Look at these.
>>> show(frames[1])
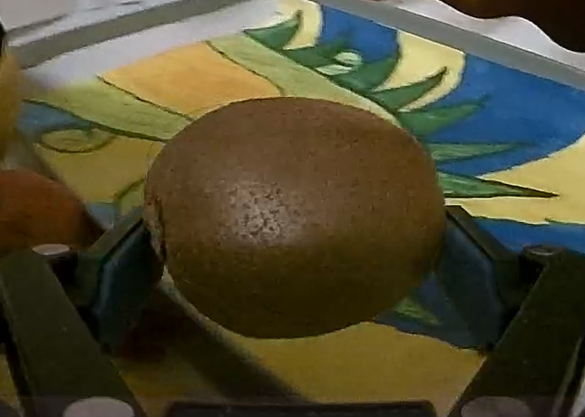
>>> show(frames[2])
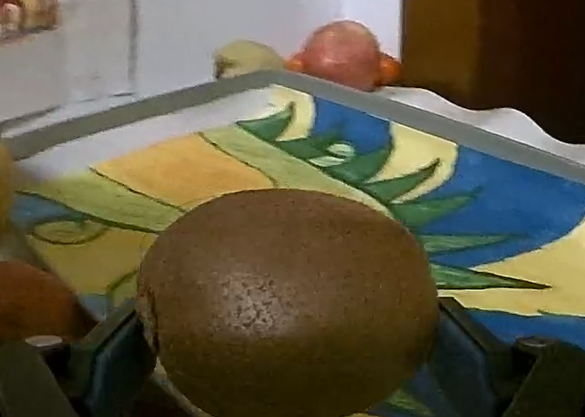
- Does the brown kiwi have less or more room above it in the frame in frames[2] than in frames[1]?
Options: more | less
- more
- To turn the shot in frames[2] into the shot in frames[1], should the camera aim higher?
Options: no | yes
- no
